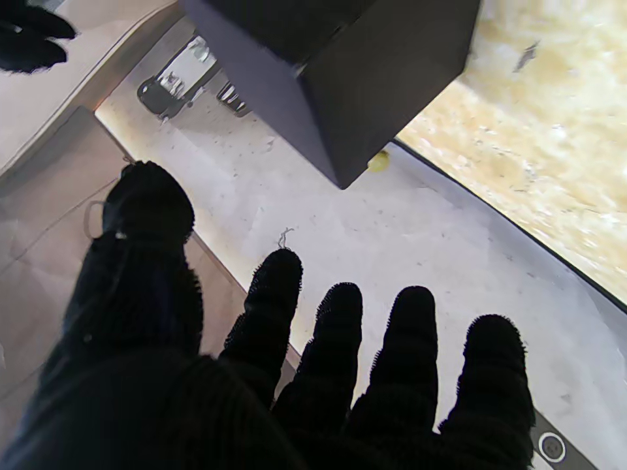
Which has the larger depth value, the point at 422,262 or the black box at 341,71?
point at 422,262

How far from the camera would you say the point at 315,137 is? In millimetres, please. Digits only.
231

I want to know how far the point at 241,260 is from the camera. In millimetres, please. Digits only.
530

